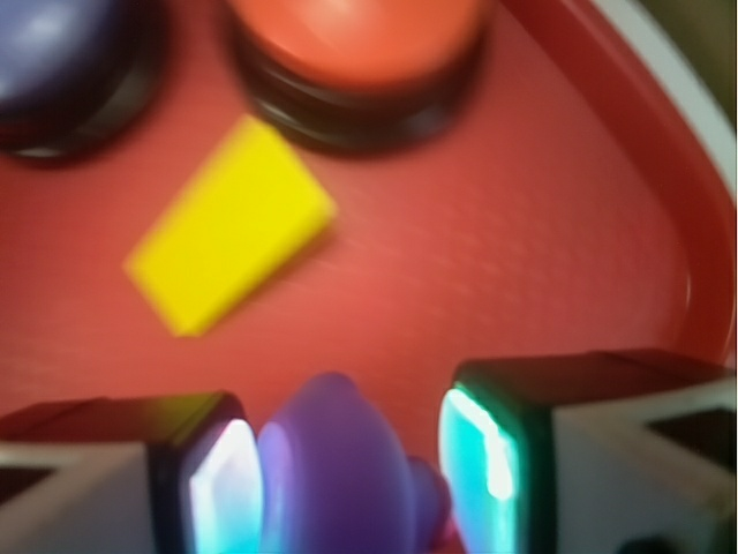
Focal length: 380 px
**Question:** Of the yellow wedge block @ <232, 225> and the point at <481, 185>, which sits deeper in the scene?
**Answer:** the point at <481, 185>

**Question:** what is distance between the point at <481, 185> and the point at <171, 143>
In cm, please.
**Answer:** about 10.7 cm

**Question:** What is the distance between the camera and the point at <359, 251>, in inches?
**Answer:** about 4.9 in

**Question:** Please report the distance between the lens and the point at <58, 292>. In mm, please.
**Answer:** about 123 mm

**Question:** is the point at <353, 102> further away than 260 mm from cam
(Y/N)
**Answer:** N

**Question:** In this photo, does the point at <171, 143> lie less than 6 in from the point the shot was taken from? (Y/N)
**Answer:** Y

